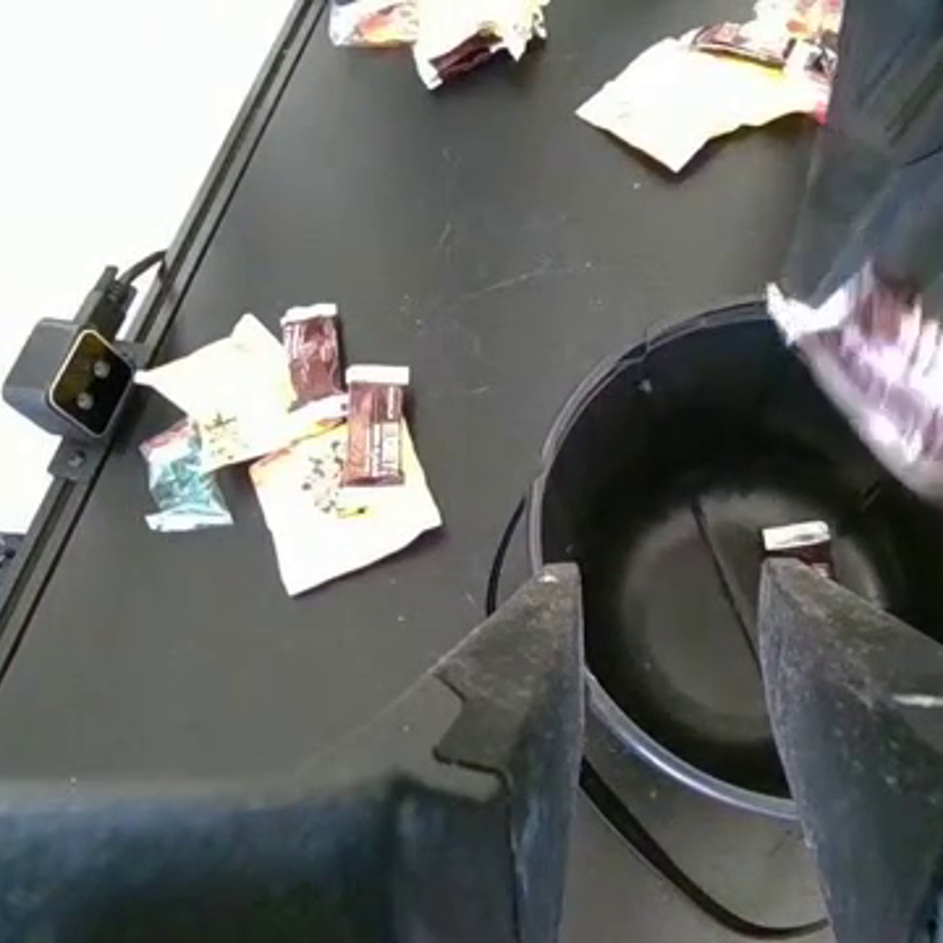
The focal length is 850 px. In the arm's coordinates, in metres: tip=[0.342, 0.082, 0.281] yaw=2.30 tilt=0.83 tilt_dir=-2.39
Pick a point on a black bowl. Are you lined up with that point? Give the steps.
Black bowl: pixel (705, 449)
Spot straight below the gripper: (636, 766)
Error right in the picture ≈ 0.038 m
Error up in the picture ≈ 0.149 m
Picture right, in the arm's axes = (cos(yaw), sin(yaw)) = (cos(2.30), sin(2.30)) = (-0.666, 0.746)
Picture up, in the arm's axes = (-sin(yaw), cos(yaw)) = (-0.746, -0.666)
Move = error right × picture right + error up × picture up = 0.038 × (-0.666, 0.746) + 0.149 × (-0.746, -0.666) = (-0.136, -0.071) m
New position = tip + move = (0.342, 0.082) + (-0.136, -0.071) = (0.206, 0.011) m
Distance to move = √((-0.136)² + (-0.071)²) = 0.153 m
Lined up (within 0.02 m)? 0.153 ≥ 0.02, so no
